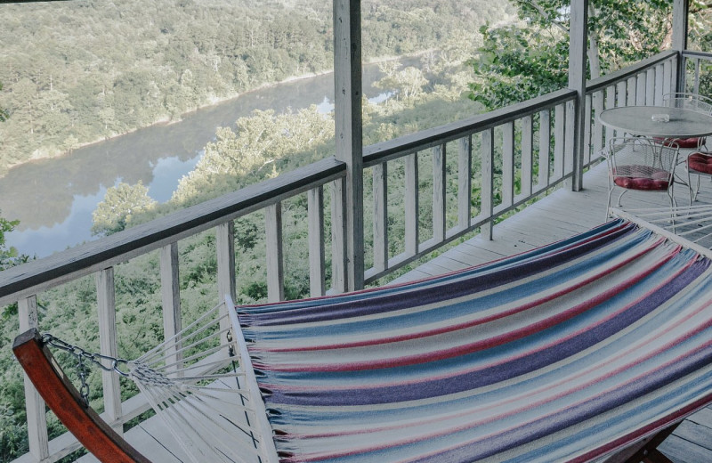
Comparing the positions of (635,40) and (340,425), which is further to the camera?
(635,40)

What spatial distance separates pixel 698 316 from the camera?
2.09 metres

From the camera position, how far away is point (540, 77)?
9227mm

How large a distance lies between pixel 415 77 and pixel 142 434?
8.41m

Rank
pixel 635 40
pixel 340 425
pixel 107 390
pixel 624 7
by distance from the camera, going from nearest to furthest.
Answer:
pixel 340 425, pixel 107 390, pixel 624 7, pixel 635 40

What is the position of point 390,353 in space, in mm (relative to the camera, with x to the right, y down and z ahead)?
(108, 383, 2076)

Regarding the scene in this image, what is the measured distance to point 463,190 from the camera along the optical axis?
4031mm

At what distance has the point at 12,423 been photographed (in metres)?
5.09

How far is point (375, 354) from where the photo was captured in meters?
2.05

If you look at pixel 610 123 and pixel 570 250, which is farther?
pixel 610 123

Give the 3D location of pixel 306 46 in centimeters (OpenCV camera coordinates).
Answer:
(-54, -203, 724)

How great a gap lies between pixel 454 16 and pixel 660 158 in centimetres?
727

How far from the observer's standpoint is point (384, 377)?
1987 millimetres

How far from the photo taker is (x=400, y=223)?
30.7ft

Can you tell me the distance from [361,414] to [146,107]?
477cm

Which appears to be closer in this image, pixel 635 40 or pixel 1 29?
pixel 1 29

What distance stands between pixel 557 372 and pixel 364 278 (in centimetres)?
149

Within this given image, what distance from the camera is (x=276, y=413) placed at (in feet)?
5.76

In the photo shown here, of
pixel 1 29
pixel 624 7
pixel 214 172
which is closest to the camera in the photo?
pixel 1 29

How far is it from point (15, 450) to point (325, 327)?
395 centimetres

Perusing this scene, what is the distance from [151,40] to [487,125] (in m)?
3.66

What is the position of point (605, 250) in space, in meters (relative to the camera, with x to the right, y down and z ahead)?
(0.96, 0.07, 2.54)

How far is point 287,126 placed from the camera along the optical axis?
25.4ft
